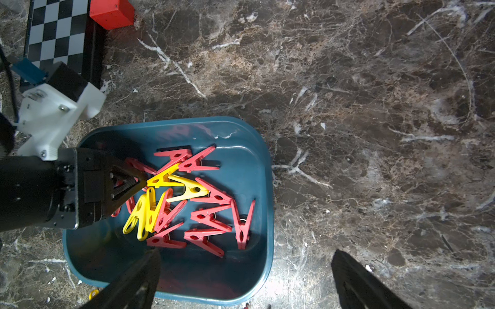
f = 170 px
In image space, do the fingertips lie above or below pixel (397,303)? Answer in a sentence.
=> The fingertips appear above pixel (397,303) in the photo.
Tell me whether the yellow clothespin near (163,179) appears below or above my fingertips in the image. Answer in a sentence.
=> The yellow clothespin near (163,179) appears above the fingertips in the image.
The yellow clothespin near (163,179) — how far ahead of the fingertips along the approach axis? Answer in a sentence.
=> In the gripper's forward direction, the gap from the tips to the yellow clothespin near (163,179) measures 13.8 cm.
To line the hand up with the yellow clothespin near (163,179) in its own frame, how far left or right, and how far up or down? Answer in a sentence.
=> The alignment correction needed for the yellow clothespin near (163,179) in the gripper's own frame is 11.3 cm left and 4.1 cm down.
